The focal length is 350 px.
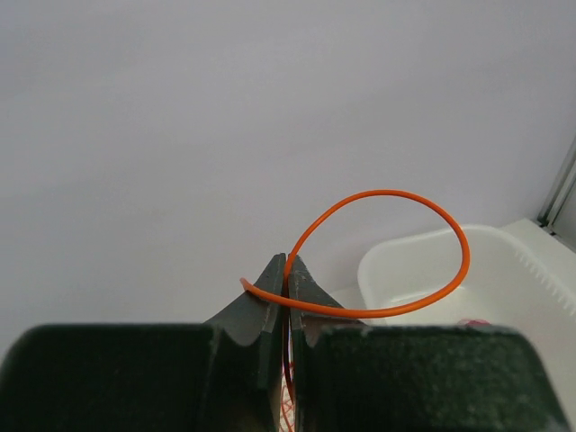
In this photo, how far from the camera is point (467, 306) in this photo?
66.7cm

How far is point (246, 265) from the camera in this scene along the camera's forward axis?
592mm

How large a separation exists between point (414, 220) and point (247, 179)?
35.6 cm

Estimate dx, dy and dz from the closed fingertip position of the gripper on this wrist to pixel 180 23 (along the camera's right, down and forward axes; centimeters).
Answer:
(-10.8, -21.5, 20.1)

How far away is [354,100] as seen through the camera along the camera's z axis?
1.550ft

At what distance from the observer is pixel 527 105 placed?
59.3cm

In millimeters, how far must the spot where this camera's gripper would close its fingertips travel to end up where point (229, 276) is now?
463

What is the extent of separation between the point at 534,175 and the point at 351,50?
538mm

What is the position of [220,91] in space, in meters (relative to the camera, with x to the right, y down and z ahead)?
(-0.081, -0.150, 0.404)

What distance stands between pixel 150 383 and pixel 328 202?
21.47 inches

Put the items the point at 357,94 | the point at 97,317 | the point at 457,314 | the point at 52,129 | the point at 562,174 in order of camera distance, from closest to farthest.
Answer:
1. the point at 52,129
2. the point at 357,94
3. the point at 97,317
4. the point at 457,314
5. the point at 562,174

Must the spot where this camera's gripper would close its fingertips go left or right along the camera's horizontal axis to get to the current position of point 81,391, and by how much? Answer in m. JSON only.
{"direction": "left", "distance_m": 0.016}

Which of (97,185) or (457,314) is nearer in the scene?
(97,185)

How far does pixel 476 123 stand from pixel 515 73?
0.087 m

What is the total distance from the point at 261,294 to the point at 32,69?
37.2cm

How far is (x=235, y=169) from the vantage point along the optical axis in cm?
47.4

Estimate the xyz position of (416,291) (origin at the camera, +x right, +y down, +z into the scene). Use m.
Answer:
(0.248, 0.137, 0.693)

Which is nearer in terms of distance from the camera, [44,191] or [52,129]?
[52,129]

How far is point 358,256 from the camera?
683 millimetres

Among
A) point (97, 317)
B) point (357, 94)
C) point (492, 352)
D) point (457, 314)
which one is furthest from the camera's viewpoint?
point (457, 314)

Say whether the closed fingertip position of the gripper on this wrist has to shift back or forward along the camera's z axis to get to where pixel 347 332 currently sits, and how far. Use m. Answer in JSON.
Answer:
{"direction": "back", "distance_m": 0.116}

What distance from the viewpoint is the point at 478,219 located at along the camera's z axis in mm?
751

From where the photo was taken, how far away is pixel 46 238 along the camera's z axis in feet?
1.448

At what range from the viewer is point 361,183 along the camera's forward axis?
56.8 centimetres

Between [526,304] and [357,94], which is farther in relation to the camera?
[526,304]

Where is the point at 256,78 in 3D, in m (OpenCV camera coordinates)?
(-0.040, -0.166, 0.410)

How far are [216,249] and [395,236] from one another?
1.140ft
